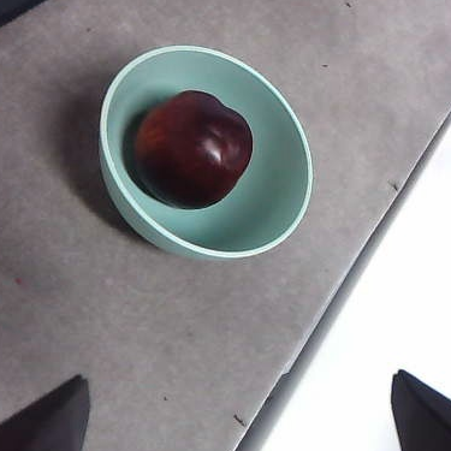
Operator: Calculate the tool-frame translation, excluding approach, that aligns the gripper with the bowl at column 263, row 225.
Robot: Right 1.1 cm; down 2.1 cm
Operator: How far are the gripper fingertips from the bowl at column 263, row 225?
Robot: Approximately 19.5 cm
